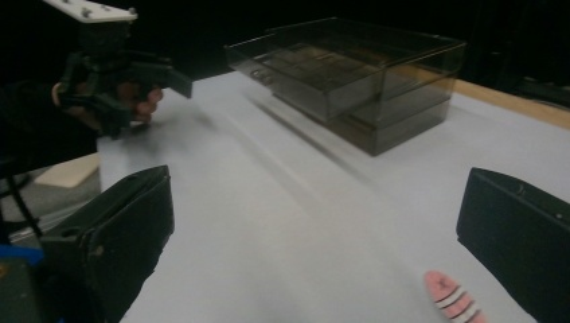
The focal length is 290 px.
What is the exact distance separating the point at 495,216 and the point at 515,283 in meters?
0.017

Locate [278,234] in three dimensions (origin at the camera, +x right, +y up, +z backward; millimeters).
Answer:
(-5, -65, -260)

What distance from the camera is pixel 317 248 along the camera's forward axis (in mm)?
245

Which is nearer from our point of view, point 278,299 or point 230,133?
point 278,299

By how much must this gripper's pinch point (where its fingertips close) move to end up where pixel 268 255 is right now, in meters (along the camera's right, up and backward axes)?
(-0.022, -0.072, -0.131)

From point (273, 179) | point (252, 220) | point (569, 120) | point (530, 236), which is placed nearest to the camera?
point (530, 236)

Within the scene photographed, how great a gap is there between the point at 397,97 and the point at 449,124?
12.7cm

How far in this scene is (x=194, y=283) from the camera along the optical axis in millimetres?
228

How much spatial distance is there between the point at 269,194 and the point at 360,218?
0.094 metres

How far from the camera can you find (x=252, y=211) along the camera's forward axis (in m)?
0.285

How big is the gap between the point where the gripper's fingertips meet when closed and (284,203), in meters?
0.182

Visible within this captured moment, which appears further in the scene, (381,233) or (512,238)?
(381,233)

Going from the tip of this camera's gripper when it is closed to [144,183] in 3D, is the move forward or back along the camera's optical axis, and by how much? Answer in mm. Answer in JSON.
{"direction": "back", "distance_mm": 37}

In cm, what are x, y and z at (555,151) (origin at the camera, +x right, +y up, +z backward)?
(30.0, 1.1, -32.1)

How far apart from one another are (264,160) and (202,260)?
0.143 m

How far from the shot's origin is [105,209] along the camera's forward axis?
0.064 m

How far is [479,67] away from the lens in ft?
4.775

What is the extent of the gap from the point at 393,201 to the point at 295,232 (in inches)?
3.96

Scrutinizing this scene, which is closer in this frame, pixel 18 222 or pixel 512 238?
pixel 512 238

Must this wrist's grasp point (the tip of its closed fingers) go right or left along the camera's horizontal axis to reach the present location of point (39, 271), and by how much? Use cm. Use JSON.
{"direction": "left", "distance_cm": 5.5}

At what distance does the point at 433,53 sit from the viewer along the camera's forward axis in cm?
30.7

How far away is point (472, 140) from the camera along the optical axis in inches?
13.80

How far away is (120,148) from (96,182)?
4.182 feet

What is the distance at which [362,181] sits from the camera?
1.012ft

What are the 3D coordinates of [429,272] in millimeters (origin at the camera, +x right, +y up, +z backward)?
(109, -84, -218)

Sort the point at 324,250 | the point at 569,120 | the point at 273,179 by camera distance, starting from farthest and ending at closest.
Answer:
the point at 569,120 > the point at 273,179 > the point at 324,250

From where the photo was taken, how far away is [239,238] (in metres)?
0.260
